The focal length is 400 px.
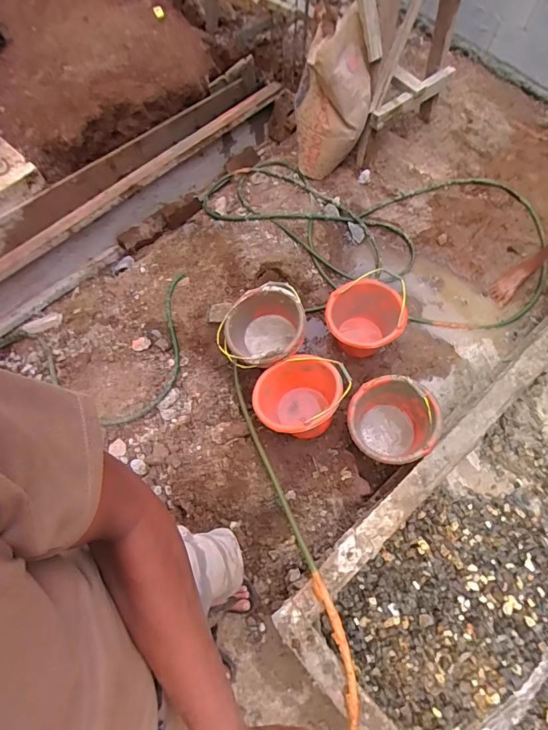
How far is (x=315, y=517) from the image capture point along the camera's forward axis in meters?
1.304

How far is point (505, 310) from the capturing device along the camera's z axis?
1.789 m

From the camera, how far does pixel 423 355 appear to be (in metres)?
1.654

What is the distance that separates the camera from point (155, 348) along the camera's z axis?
172.7cm

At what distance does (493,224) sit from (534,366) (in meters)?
0.945

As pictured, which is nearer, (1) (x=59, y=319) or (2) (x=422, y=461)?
(2) (x=422, y=461)

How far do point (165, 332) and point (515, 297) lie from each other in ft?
5.171

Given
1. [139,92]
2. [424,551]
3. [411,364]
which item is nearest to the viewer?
[424,551]

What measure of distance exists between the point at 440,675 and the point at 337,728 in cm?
31.9

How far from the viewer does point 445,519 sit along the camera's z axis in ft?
3.910

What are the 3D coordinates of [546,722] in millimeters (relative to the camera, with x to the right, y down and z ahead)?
(698, 917, 1025)

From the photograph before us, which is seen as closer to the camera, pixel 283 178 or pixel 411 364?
pixel 411 364

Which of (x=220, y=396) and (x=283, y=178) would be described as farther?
(x=283, y=178)

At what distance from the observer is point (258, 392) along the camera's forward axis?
4.792ft

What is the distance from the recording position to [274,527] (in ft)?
4.324

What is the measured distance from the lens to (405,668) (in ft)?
3.534

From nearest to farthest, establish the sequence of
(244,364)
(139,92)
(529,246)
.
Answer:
(244,364) < (529,246) < (139,92)

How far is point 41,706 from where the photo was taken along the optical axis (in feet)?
0.665

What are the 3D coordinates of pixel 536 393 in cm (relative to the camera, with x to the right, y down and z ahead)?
(93.9, 10.1, 143.0)

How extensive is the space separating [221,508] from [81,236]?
162.6 cm

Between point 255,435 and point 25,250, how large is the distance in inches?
58.23

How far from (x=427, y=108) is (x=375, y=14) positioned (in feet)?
2.334

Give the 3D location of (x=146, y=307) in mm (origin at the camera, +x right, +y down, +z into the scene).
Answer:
(-591, -267, 1851)
